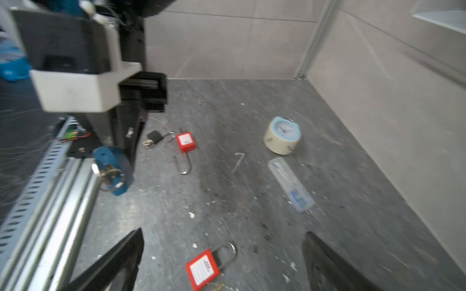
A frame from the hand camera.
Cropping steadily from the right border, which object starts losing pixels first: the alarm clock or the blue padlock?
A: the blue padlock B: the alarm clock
B
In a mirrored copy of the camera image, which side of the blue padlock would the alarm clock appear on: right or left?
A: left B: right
A
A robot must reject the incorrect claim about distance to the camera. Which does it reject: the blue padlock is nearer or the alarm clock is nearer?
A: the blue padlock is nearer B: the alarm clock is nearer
B
